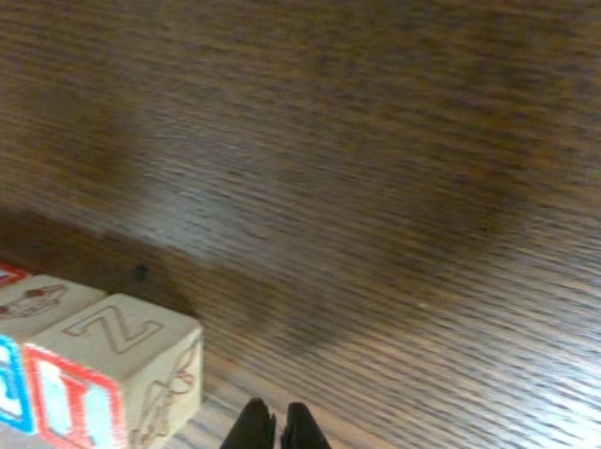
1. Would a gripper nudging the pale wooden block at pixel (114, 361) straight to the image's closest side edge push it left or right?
left
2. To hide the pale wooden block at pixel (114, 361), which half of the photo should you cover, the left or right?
left
